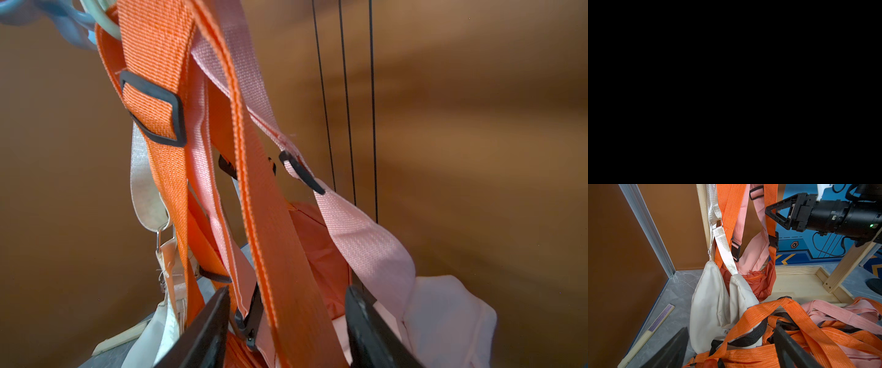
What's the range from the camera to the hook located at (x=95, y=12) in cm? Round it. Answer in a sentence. The camera's distance to the hook located at (x=95, y=12) comes out to 11 cm.
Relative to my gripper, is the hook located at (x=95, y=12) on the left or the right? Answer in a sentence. The lateral correction needed for the hook located at (x=95, y=12) is to the left.
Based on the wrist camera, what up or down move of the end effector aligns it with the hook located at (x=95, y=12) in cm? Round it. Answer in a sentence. In the eye-in-hand camera, the up/down gap between the gripper's aim and the hook located at (x=95, y=12) is 11 cm up.
